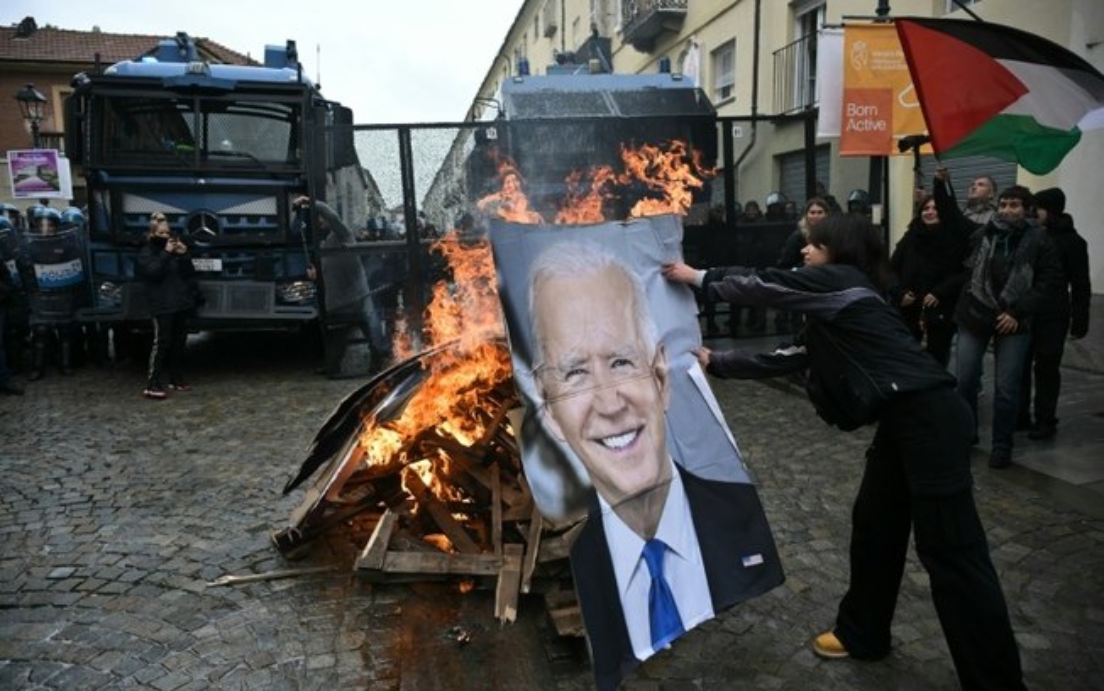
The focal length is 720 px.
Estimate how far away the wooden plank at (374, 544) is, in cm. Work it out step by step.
Opposite edges: (394, 511), (365, 570)
Real size ≈ 36.0 cm
Apparent size = sqrt((394 - 365)^2 + (570 - 511)^2) = 66 px
Distance = focal length * real size / apparent size = 720 * 36.0 / 66 = 392.7 cm
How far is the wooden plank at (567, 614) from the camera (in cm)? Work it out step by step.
Opposite edges: (564, 590), (564, 636)
Real size ≈ 21.8 cm
Apparent size = 636 - 590 = 46 px
Distance = focal length * real size / apparent size = 720 * 21.8 / 46 = 341.2 cm
